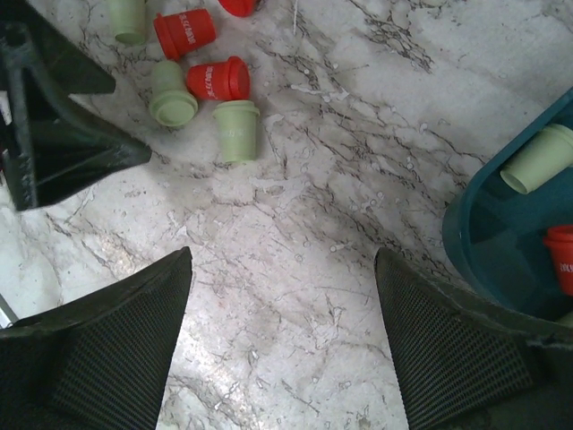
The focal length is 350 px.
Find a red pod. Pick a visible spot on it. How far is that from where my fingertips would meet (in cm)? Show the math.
Where the fingertips would meet: pixel (275, 259), depth ~ 14.9 cm
Red pod: pixel (183, 31), depth ~ 27.0 cm
Forward = object depth - fingertip depth = 27.0 - 14.9 = 12.1 cm
Right of the fingertips ~ -7.5 cm
Down from the fingertips ~ -16.1 cm
Distance = sqrt(forward**2 + right**2 + down**2) = sqrt(12.1**2 + (-7.5)**2 + (-16.1)**2) = 21.5 cm
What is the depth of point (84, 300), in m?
0.091
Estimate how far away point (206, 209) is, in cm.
28.2
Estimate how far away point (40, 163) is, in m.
0.186
